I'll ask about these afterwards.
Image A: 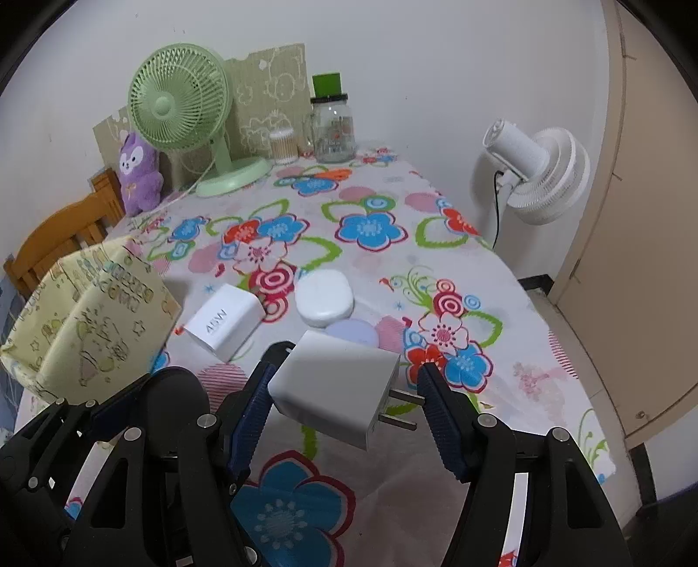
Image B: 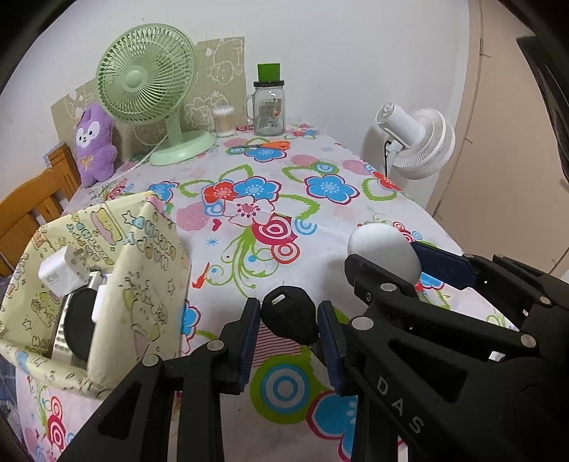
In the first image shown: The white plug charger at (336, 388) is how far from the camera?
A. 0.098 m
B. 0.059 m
A.
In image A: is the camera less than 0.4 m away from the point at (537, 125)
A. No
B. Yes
A.
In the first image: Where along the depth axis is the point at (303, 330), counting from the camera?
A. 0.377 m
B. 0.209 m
B.
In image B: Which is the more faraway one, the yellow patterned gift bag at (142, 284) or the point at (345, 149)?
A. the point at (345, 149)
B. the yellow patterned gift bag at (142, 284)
A.
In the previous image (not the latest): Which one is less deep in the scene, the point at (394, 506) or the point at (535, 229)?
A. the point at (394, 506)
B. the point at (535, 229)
A.
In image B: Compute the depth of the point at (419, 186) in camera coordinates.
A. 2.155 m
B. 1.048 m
B.
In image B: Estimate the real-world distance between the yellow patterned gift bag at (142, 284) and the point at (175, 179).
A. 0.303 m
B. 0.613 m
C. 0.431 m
A.
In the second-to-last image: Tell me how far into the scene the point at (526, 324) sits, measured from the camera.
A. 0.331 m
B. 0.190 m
B.
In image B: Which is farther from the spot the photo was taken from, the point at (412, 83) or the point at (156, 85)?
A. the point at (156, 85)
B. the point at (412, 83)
B.
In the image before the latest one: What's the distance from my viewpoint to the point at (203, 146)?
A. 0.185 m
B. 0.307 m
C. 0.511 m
C.
